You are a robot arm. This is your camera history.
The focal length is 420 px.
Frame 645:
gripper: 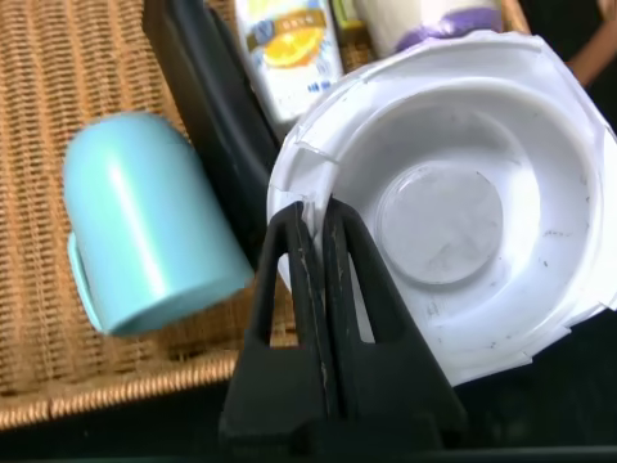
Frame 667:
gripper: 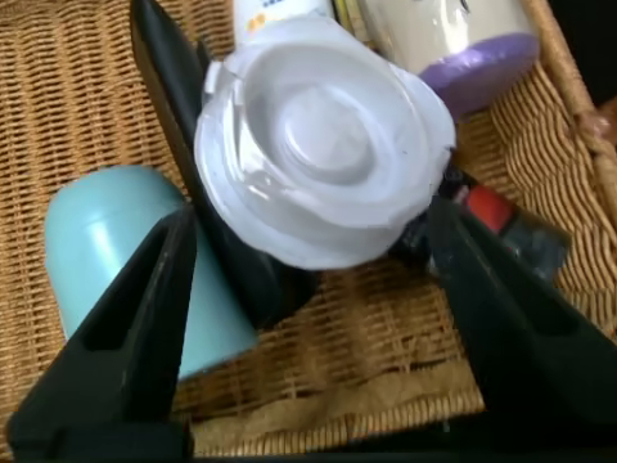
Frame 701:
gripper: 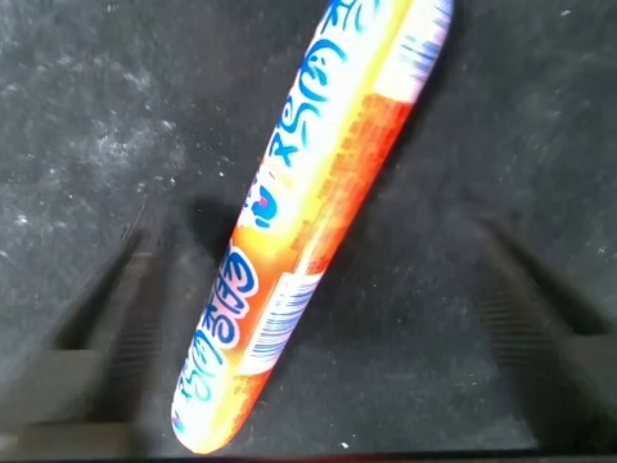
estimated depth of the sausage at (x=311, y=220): 0.102 meters
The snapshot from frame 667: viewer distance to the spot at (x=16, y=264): 0.237 meters
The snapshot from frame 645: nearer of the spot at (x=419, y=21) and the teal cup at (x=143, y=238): The teal cup at (x=143, y=238)
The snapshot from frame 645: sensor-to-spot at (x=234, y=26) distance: 0.279 meters
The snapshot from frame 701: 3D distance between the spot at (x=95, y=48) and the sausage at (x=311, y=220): 0.075 meters
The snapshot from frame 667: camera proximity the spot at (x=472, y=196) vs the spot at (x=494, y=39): The spot at (x=494, y=39)
